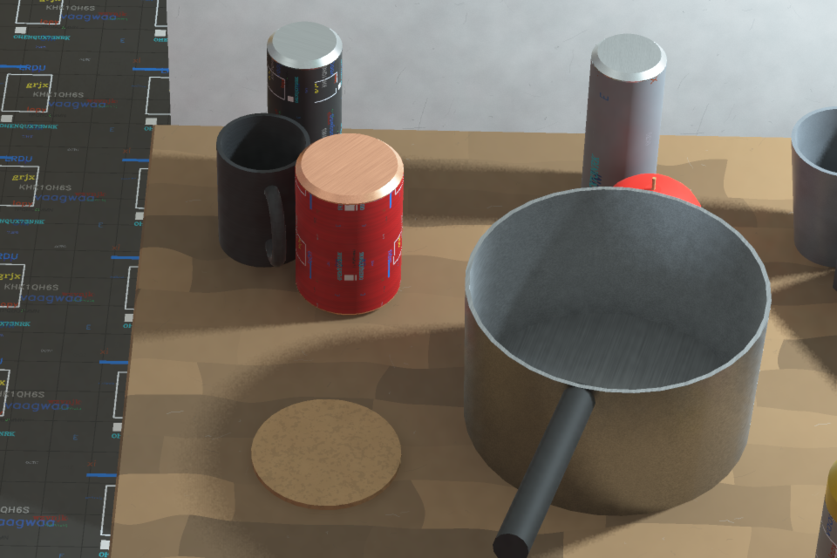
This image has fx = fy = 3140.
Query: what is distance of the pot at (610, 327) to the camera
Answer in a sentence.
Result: The camera is 2.18 m from the pot at (610, 327).
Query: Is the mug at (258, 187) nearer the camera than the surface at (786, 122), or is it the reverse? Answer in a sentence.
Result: That would be the mug at (258, 187).
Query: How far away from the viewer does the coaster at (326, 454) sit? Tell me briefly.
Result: Looks like 2.08 m.
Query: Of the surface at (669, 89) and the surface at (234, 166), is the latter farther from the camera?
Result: nope
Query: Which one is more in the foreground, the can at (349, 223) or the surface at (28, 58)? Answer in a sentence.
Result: The closer one is the can at (349, 223).
